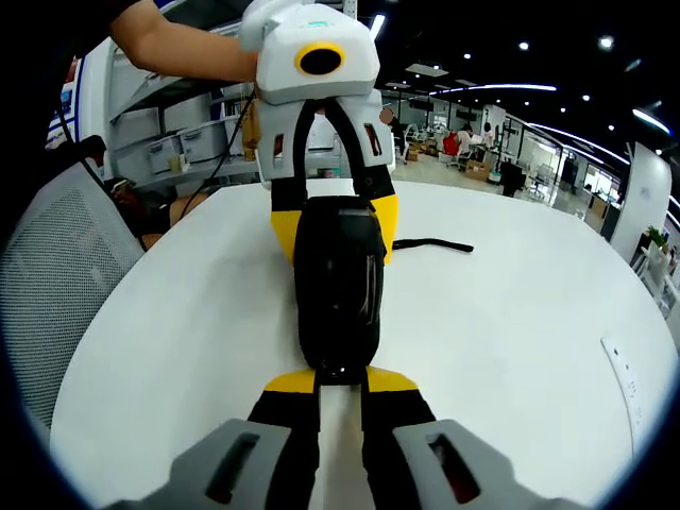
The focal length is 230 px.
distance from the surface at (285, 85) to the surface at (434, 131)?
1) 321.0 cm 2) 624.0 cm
2)
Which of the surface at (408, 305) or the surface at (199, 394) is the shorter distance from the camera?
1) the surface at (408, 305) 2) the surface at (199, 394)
2)
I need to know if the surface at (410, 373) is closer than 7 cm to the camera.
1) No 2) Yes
1)
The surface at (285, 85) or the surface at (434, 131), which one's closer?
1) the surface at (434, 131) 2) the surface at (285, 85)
2)
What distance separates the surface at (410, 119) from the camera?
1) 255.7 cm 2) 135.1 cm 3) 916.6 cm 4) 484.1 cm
4)
